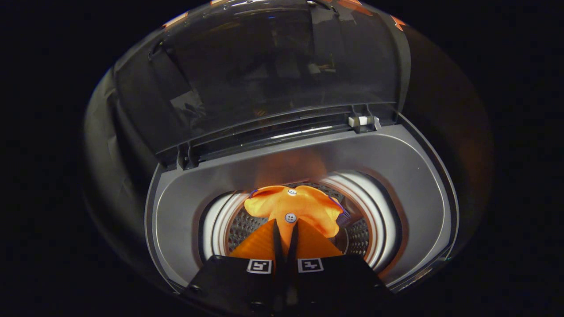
Prompt: Tell which is farther away: the spot at (197,172) or the spot at (268,79). Answer in JSON.
Response: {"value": "spot at (197,172)"}

Prompt: Find the real distance, not the image one, between the spot at (276,103) and the spot at (197,172). (Unit: m) Round it. Answer in JSON.
Response: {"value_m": 0.13}

Prompt: Estimate the camera's range to the spot at (331,70). (Unit: m) Round it. Answer in JSON.
Response: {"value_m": 0.11}

Prompt: How far is it from the spot at (361,107) over to the spot at (304,93) in m? Round it. Answer in JSON.
Response: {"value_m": 0.07}

Prompt: Does the spot at (276,103) lie beyond 0.19 m of the camera? Answer in JSON.
Response: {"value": false}

Prompt: Camera-to-spot at (214,95) range in m? Round it. Answer in JSON.
Response: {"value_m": 0.12}

Prompt: please estimate depth for the spot at (361,107)
(Unit: m) Round it. Answer in JSON.
Response: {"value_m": 0.14}

